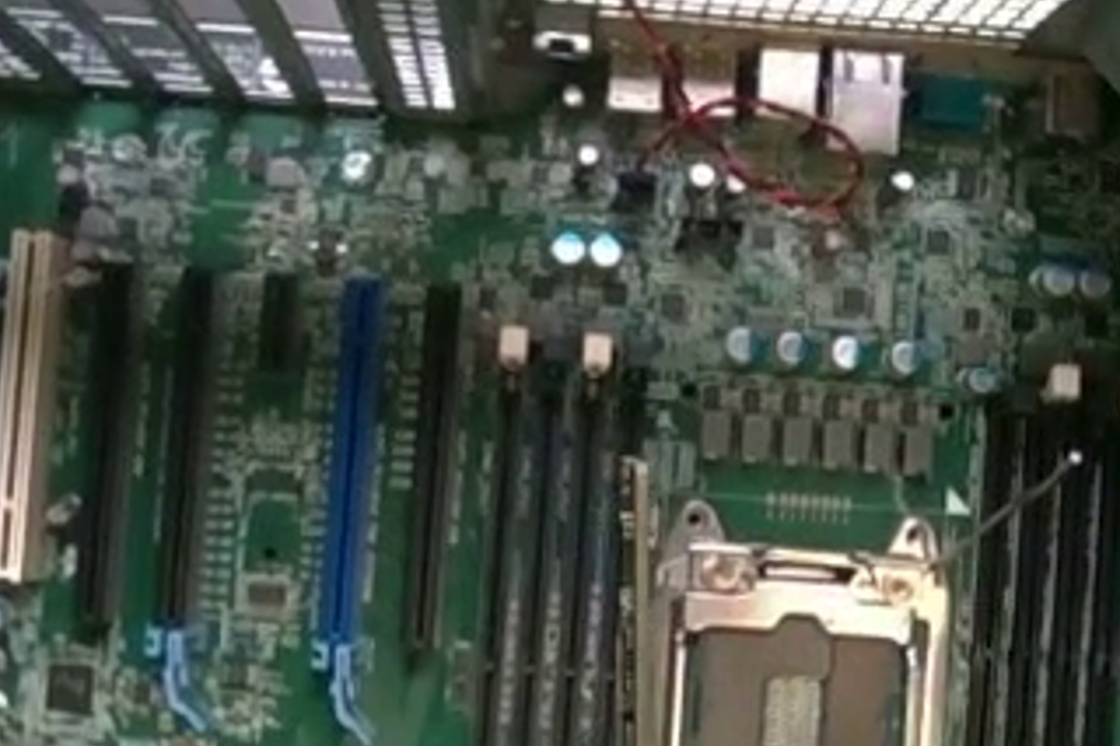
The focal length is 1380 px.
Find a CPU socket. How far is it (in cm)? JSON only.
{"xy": [803, 653], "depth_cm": 35.0}
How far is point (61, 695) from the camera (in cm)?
34.8
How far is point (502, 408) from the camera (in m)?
0.35
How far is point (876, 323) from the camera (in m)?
0.35
